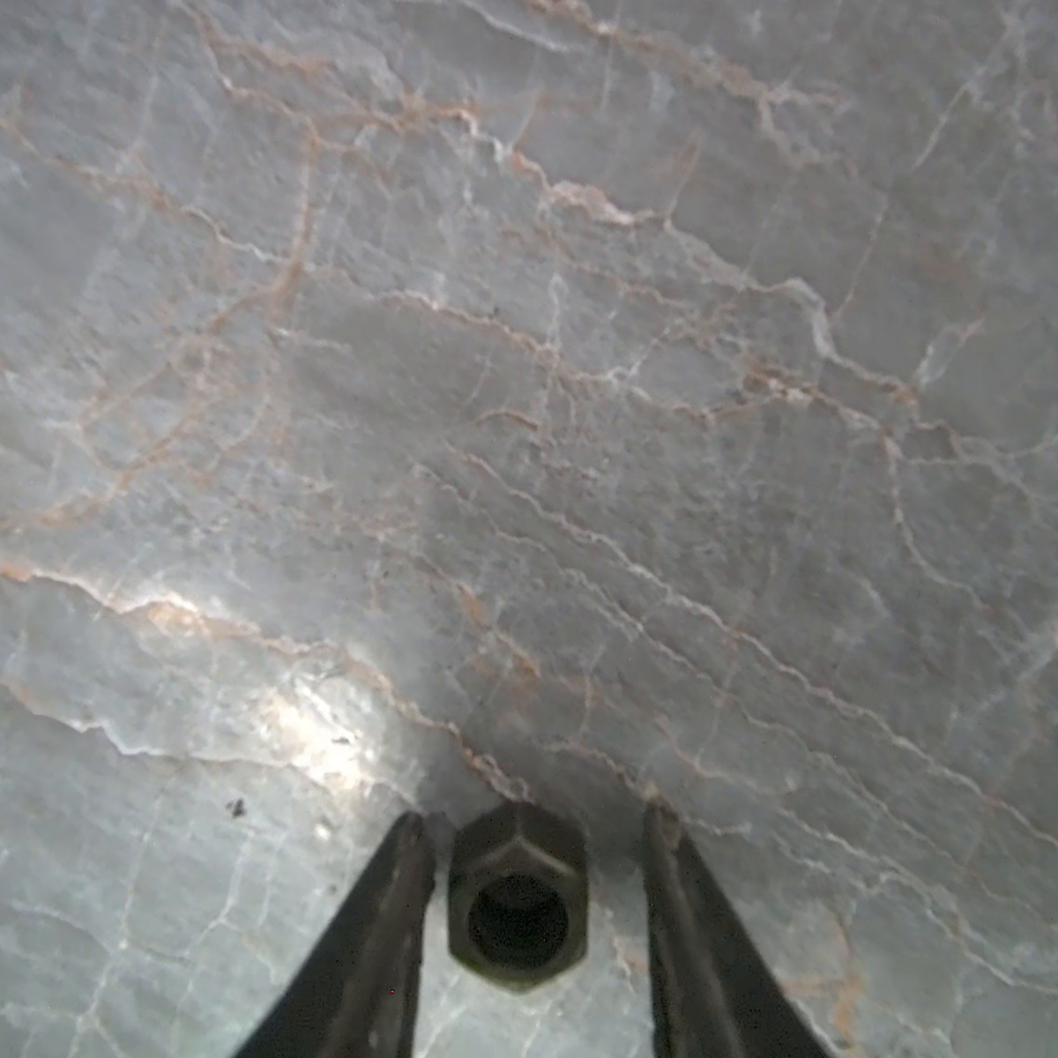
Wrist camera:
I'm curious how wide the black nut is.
0.8 inches.
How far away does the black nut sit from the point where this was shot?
3.3 inches.
